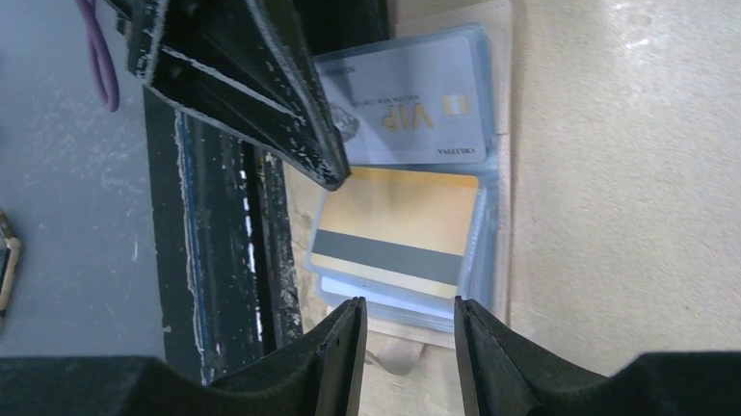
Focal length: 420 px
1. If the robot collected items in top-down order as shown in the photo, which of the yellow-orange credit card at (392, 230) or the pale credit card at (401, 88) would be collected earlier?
The pale credit card.
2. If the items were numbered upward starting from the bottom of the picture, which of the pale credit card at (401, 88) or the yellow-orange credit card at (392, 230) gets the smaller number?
The yellow-orange credit card.
